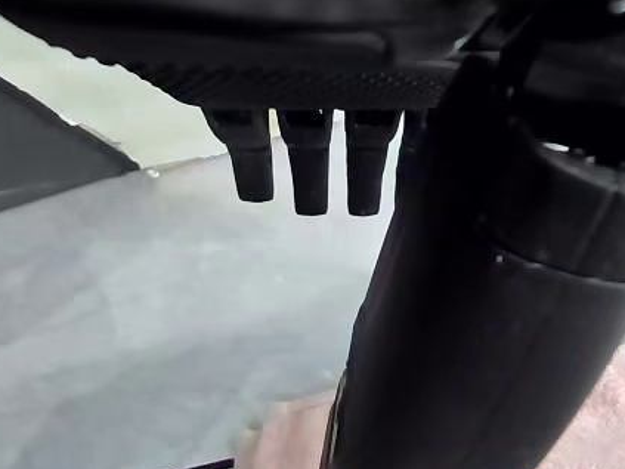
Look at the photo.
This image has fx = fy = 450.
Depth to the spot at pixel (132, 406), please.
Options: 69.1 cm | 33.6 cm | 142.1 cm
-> 33.6 cm
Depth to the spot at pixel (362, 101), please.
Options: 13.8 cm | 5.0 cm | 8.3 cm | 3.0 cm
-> 8.3 cm
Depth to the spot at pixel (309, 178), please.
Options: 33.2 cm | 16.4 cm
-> 16.4 cm
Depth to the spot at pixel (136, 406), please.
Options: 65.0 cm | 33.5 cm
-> 33.5 cm
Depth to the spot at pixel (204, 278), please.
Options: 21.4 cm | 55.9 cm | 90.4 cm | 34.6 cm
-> 34.6 cm
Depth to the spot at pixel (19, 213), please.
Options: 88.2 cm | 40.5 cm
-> 40.5 cm
